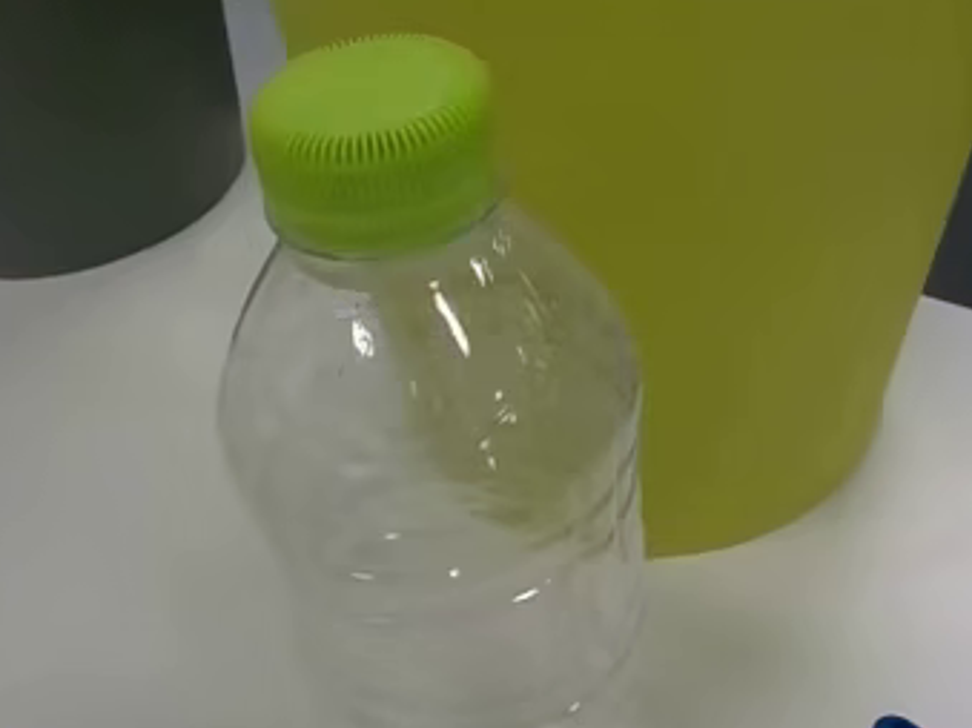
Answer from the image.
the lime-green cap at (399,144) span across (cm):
3
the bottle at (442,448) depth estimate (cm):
15
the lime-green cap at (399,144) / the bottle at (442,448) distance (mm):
40
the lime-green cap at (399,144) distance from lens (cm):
13
